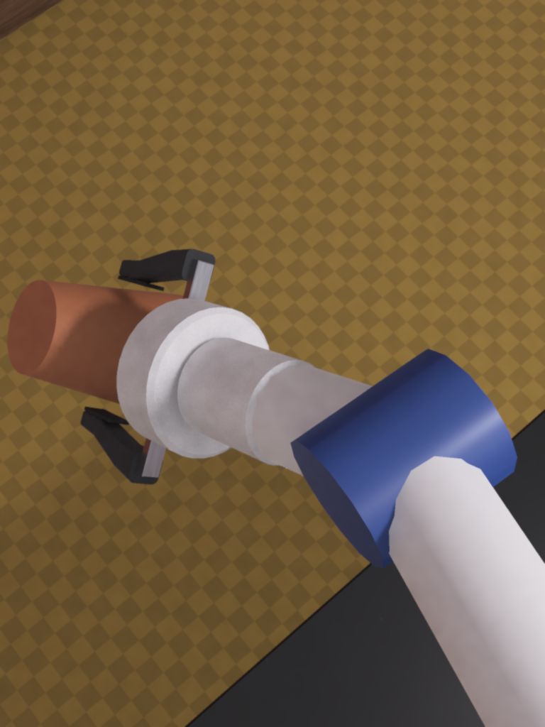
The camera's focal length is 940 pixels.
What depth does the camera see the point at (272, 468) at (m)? 1.75 meters
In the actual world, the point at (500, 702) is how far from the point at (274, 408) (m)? 0.16 meters
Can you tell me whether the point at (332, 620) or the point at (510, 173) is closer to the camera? the point at (332, 620)
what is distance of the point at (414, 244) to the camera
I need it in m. 1.91 meters
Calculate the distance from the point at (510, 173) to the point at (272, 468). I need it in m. 0.81 meters
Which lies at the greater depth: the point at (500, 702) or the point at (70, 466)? the point at (70, 466)
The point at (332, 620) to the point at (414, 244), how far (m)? 1.27 meters
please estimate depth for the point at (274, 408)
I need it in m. 0.42 meters
